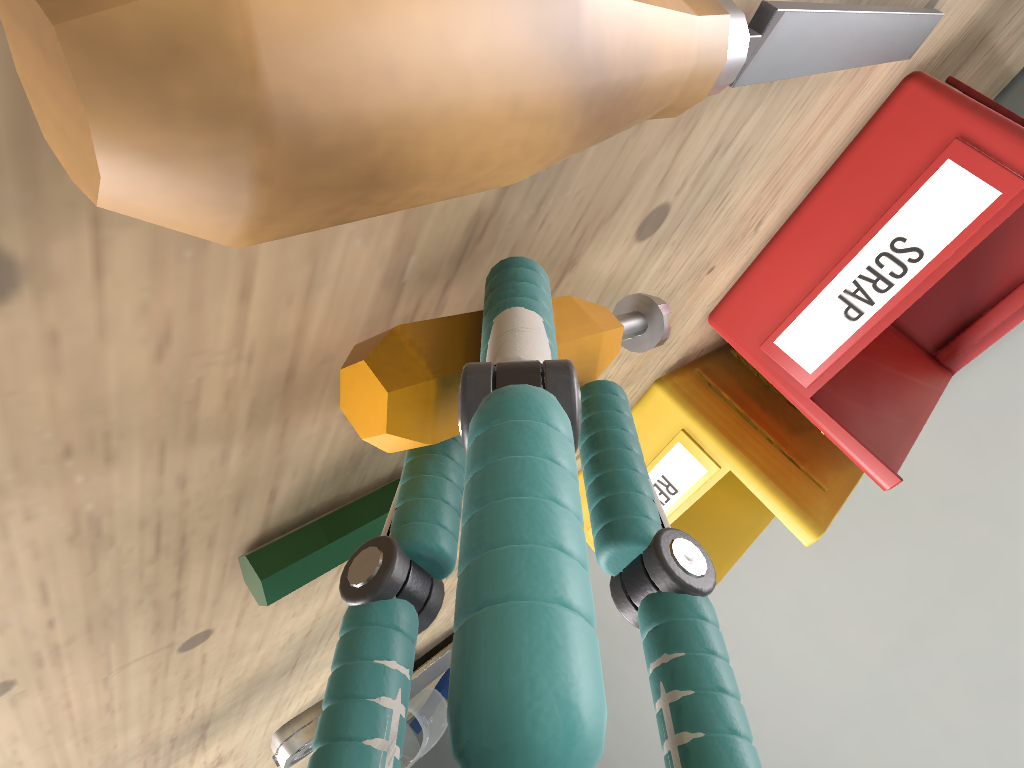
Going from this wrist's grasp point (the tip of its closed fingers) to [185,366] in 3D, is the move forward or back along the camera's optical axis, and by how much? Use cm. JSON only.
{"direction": "back", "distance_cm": 3.4}

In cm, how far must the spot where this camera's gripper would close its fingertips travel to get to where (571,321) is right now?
2.5

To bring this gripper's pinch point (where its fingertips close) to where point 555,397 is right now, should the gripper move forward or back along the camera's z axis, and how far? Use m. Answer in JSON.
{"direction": "back", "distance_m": 0.055}

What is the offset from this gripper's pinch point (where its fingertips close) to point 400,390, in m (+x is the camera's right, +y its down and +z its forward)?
(-0.022, -0.002, -0.028)

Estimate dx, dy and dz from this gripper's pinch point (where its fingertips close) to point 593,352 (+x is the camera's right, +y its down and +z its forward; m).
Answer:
(0.018, -0.011, 0.015)

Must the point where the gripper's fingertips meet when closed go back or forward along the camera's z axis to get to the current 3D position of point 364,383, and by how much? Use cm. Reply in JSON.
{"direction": "back", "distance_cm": 2.5}

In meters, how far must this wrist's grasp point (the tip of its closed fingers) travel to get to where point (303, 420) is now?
0.050

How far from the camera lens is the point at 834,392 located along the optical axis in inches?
13.31

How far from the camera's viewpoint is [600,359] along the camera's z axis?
0.153 meters

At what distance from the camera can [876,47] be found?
7.11 inches

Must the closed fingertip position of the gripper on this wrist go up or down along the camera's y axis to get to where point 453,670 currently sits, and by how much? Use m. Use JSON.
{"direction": "down", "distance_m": 0.022}

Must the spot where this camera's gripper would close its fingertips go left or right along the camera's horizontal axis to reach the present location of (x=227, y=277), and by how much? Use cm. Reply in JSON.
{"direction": "left", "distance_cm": 4.6}

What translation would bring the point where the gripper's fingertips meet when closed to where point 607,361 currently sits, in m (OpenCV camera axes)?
(0.024, -0.009, 0.027)

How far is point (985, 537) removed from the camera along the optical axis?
1.679 feet

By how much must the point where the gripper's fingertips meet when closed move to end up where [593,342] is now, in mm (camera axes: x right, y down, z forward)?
(18, -13, 13)

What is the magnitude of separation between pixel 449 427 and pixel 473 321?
24mm

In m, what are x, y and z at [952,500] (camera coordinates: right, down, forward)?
(0.390, 0.103, 0.521)

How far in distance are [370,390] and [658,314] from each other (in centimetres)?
10.7

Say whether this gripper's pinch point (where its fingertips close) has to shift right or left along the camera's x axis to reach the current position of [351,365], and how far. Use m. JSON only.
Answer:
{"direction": "left", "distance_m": 0.032}
